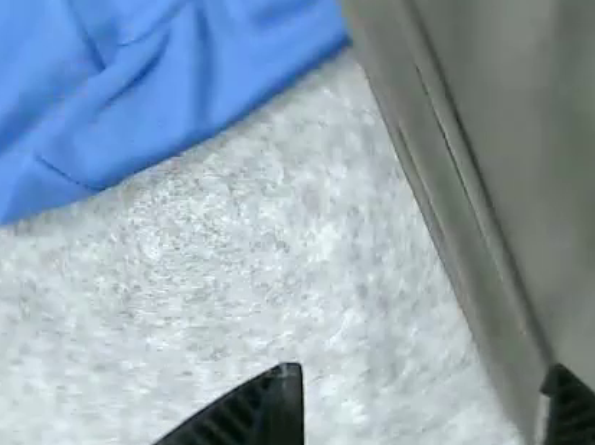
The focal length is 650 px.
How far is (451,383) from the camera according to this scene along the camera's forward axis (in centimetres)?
21.3

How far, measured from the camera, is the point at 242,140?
23.7 cm

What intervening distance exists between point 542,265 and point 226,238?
0.110m

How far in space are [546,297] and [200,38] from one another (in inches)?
5.53

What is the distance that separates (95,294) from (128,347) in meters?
0.025

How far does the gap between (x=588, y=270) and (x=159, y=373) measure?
159mm

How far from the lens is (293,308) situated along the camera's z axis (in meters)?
0.232

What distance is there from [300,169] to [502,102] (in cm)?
7.0

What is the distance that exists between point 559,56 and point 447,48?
33mm

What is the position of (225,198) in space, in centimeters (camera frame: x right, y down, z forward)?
(-2.6, -0.9, 24.0)

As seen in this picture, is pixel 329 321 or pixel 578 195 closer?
pixel 578 195

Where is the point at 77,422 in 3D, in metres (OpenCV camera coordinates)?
(-0.090, 0.082, 0.267)

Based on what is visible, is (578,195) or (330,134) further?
(330,134)

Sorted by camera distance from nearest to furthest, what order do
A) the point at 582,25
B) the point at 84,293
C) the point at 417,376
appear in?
the point at 582,25, the point at 417,376, the point at 84,293

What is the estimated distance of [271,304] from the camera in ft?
0.770

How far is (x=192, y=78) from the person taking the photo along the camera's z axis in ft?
0.753

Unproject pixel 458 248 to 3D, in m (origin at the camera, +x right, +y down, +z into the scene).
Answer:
(0.051, 0.008, 0.204)

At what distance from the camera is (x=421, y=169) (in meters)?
0.207

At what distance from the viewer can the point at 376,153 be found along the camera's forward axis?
0.219 metres

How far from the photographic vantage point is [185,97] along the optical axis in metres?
0.231

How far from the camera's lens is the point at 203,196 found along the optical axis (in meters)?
0.243

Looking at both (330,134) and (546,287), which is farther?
(330,134)

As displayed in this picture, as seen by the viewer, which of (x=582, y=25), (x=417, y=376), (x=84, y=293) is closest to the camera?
(x=582, y=25)
